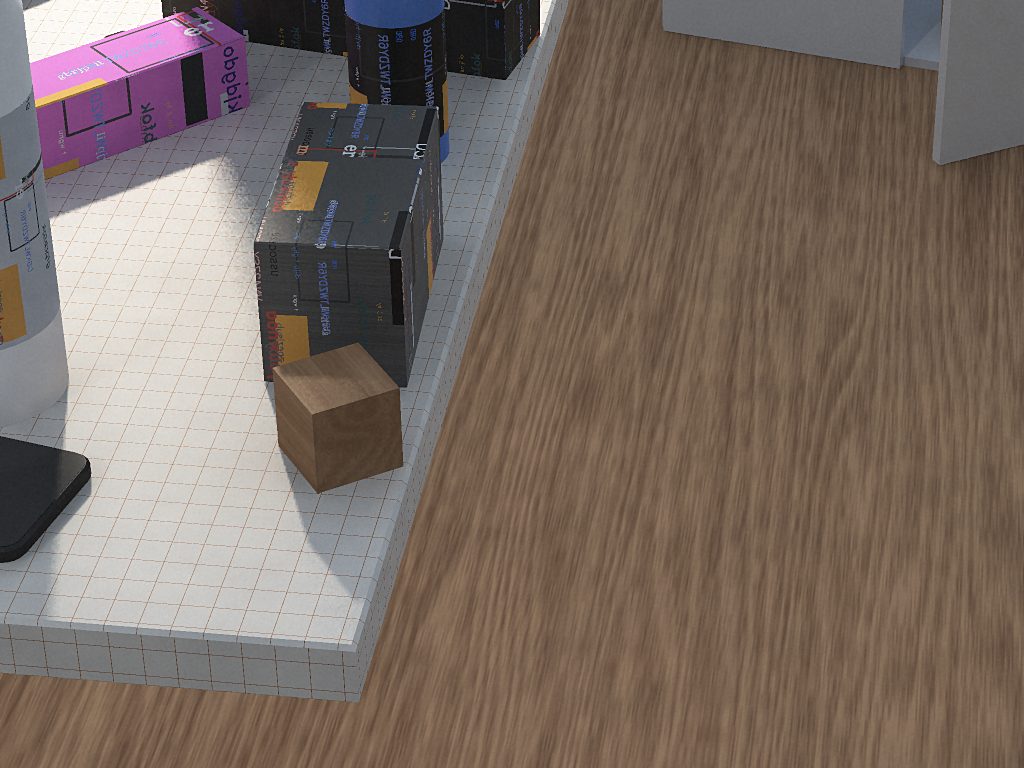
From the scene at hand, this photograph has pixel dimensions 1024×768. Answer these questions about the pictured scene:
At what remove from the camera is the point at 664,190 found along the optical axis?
294.1 cm

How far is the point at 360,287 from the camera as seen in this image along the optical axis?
126.9cm

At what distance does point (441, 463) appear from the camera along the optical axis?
2.545 m

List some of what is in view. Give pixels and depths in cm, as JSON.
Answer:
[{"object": "cube", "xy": [338, 417], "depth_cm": 121.5}]

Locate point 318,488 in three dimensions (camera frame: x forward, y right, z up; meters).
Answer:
(1.229, -0.083, -0.045)

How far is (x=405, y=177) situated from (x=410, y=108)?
0.066 m

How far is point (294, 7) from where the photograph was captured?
156.3 cm

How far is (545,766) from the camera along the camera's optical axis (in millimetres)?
2206

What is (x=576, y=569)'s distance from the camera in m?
2.413

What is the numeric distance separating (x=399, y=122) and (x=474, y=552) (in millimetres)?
1116

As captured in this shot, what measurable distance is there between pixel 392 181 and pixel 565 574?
1135mm

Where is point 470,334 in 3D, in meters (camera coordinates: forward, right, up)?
(2.720, -0.039, 0.047)

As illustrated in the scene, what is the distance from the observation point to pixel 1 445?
1.251 meters

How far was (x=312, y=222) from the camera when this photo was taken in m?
1.276

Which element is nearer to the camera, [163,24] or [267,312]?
[267,312]

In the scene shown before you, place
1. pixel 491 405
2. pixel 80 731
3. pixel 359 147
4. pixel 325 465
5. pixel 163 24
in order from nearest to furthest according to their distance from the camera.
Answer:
pixel 325 465 → pixel 359 147 → pixel 163 24 → pixel 80 731 → pixel 491 405

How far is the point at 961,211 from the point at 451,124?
1473 millimetres

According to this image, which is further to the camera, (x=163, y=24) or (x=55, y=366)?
(x=163, y=24)
